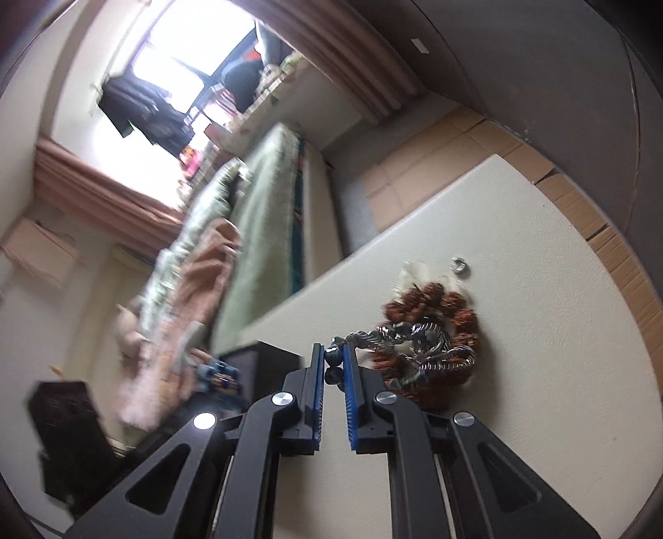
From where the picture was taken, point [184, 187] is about 194.6 centimeters away.
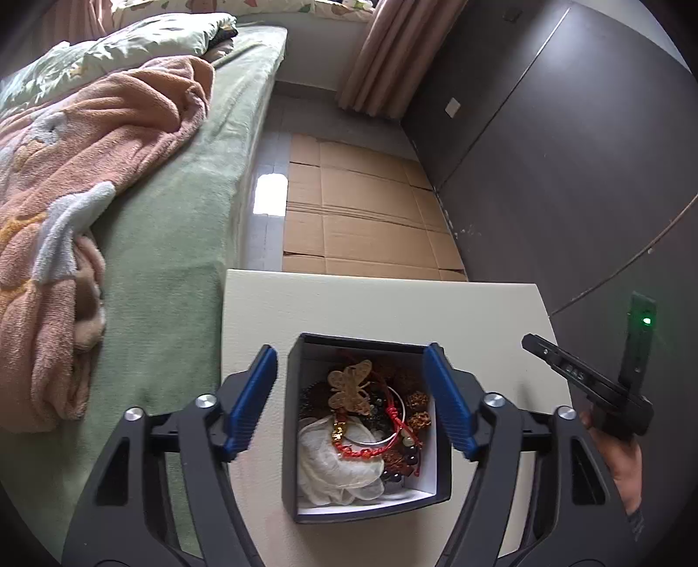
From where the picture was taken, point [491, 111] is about 82.0 centimeters away.
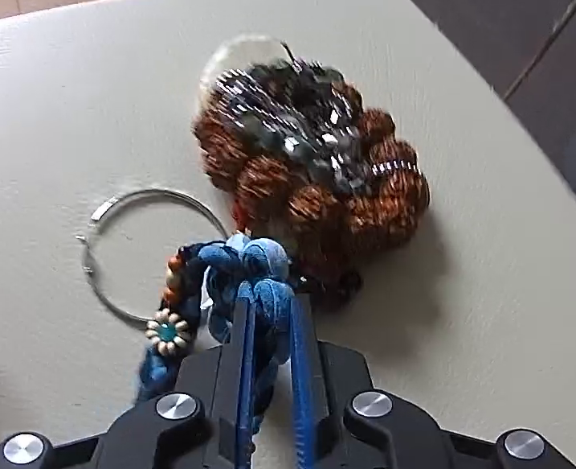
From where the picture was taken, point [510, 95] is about 62.2 centimeters away.
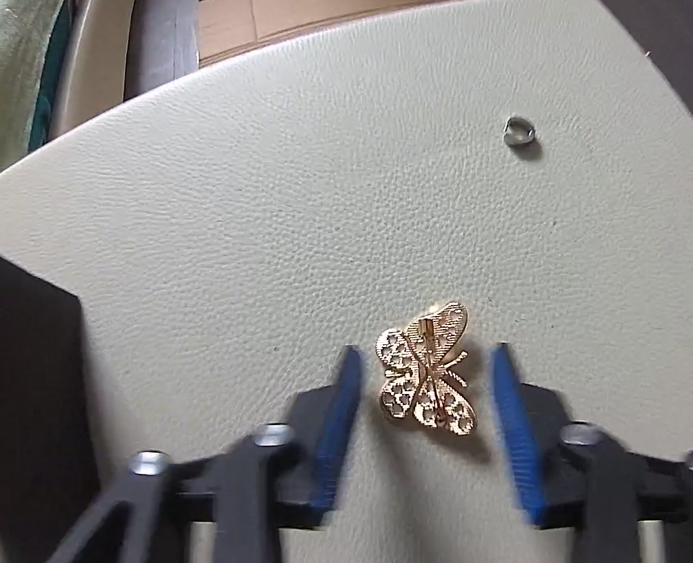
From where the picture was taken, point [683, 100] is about 42.6 centimeters away.
